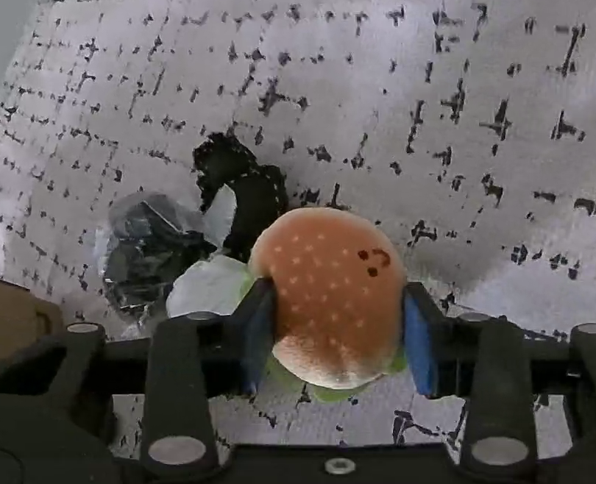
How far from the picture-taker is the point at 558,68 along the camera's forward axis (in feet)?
0.544

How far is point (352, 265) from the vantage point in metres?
0.135

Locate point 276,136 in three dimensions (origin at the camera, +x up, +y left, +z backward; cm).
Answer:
(4.7, 1.0, -24.4)

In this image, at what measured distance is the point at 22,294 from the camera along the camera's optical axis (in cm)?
30.4

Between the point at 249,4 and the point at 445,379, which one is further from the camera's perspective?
the point at 249,4

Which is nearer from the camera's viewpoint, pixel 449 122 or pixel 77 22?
pixel 449 122

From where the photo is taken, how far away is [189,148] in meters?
0.281

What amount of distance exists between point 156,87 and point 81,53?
115mm

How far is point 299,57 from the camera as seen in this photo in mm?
245

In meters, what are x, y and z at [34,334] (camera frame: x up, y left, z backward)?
(-0.059, 0.157, -0.299)

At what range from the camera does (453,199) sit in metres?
0.182

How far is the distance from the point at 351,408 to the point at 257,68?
0.540 feet

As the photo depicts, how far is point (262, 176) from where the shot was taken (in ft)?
0.742

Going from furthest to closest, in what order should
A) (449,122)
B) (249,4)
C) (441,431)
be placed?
(249,4) > (449,122) > (441,431)

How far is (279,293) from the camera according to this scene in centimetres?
13.6

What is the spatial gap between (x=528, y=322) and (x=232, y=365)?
10.1cm

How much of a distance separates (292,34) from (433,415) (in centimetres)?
18.1

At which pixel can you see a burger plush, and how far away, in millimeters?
[327, 294], 133 millimeters
